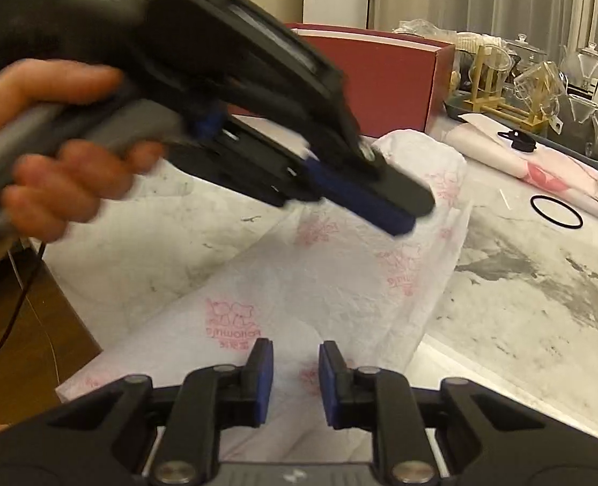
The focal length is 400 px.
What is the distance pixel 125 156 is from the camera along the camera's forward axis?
0.481 ft

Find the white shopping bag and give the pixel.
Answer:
(319,284)

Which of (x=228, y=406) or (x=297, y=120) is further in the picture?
(x=297, y=120)

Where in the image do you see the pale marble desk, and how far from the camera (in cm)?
(587,328), 18.9 cm

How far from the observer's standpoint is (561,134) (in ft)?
1.489

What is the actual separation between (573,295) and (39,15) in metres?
1.849

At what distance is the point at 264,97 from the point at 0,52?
171.2cm

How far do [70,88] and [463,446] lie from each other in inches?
6.50

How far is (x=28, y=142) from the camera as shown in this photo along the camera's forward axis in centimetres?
12.5

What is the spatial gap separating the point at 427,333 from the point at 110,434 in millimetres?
161

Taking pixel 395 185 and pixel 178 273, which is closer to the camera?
pixel 395 185

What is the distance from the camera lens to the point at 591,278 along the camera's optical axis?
8.98 inches

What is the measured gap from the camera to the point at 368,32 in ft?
1.925

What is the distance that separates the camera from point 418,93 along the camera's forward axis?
377mm

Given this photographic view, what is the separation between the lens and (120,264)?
0.226 meters

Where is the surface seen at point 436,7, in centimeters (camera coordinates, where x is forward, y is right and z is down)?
(194.9, 79.7, -139.0)

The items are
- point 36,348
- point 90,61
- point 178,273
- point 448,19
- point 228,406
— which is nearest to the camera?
point 228,406

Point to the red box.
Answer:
(399, 75)

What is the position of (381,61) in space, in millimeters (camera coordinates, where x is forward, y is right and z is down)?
(375, 83, -186)

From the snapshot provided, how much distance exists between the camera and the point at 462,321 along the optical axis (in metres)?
0.195
